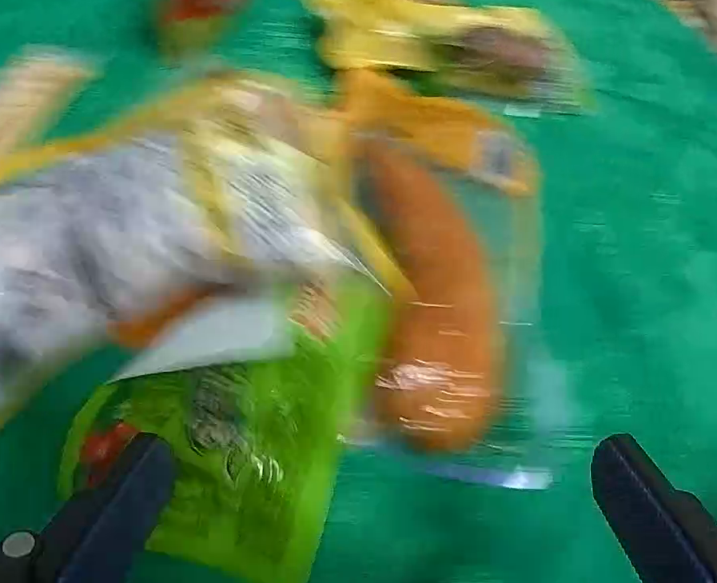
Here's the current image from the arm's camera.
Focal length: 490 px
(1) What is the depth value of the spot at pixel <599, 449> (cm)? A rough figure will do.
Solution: 10 centimeters
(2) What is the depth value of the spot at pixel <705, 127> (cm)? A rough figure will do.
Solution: 33 centimeters
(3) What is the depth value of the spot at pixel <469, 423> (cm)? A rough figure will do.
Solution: 14 centimeters
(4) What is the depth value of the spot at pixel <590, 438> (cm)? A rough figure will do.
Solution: 16 centimeters
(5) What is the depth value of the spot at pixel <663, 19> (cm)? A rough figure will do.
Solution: 49 centimeters
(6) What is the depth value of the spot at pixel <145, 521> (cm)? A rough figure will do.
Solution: 9 centimeters
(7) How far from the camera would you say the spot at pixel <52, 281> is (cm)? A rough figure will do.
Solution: 12 centimeters
